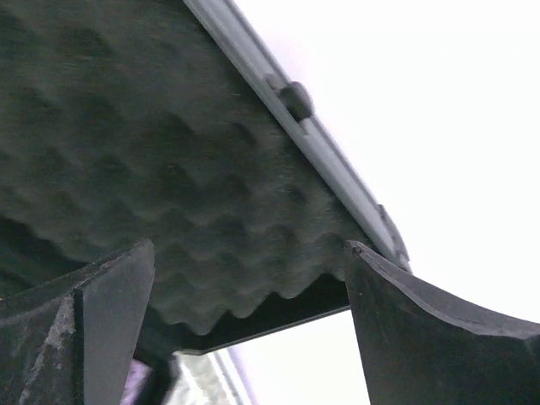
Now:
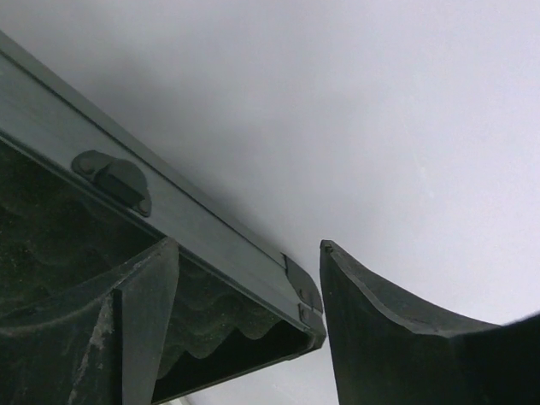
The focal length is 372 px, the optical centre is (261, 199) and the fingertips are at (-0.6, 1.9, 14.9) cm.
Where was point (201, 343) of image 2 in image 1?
[292, 283]
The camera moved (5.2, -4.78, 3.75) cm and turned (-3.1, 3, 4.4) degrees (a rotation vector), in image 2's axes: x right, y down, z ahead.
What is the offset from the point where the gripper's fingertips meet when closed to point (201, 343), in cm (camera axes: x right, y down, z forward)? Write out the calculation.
Same point in image 1: (292, 283)
Lens distortion: small
With the camera's turn undone = (292, 283) rotated by (3.1, -3, -4.4) degrees = (278, 260)
Parallax in y = 260 − 343 = -83 px
Pixels from centre = 260 − 199 = 61 px
Depth = (focal length × move down − pixels from centre × move ahead) / parallax = (372 × (-4.78) − 61 × 3.75) / (-83) = (-1778.16 − 228.75) / (-83) = -2006.91 / (-83) = 24.2 cm
Right of the camera = (x − centre x) × depth / focal length = (201 − 261) × 24.2 / 372 = -3.9 cm
Down from the camera = (y − centre y) × depth / focal length = (343 − 199) × 24.2 / 372 = 9.4 cm
Offset = (right, down, depth) − fingertips = (-3.9, 9.4, 24.2) − (-0.6, 1.9, 14.9) = (-3.3, 7.5, 9.3) cm
Would closing now pinch that exact spot? no
